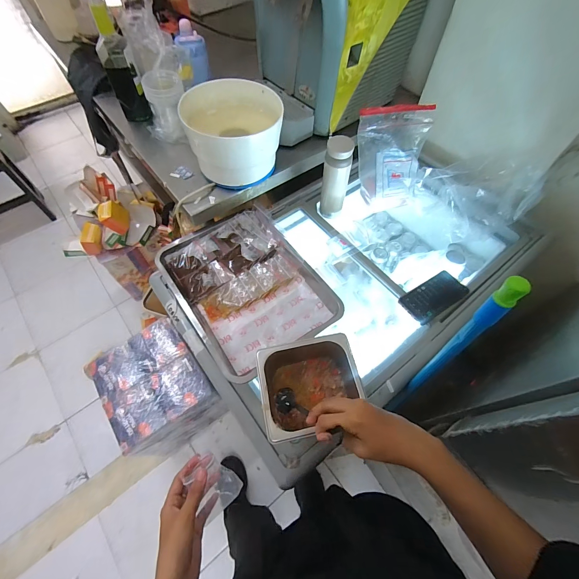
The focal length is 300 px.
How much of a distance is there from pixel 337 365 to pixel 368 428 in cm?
26.5

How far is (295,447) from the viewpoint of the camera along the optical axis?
1.837 feet

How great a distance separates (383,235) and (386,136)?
43.1cm

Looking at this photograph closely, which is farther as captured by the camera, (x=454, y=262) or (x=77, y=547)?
(x=77, y=547)

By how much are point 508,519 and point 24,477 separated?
5.724ft

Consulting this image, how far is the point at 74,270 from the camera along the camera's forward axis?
1688mm

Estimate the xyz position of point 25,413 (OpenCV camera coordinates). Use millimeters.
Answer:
(-1308, 613, 1490)

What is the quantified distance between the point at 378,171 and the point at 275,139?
0.999ft

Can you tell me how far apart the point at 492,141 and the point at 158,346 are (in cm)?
125.2

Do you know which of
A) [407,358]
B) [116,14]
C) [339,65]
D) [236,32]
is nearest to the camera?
[407,358]

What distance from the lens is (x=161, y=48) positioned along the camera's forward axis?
2.488 ft

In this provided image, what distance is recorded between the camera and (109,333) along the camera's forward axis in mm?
1571

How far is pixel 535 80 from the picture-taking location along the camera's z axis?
2.346 feet

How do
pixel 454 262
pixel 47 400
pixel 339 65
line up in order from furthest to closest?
pixel 47 400, pixel 454 262, pixel 339 65

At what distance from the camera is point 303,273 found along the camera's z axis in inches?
28.38

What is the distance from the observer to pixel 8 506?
1.232 meters

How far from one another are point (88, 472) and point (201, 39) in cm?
163.9

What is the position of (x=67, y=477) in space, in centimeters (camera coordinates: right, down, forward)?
(-93.2, 78.7, 126.1)

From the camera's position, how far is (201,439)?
1.331m

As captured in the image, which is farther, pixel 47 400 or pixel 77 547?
pixel 47 400

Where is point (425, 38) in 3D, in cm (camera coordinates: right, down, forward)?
(39.1, -72.0, 86.4)

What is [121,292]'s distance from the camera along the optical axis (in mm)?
1700

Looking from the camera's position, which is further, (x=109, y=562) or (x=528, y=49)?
(x=109, y=562)
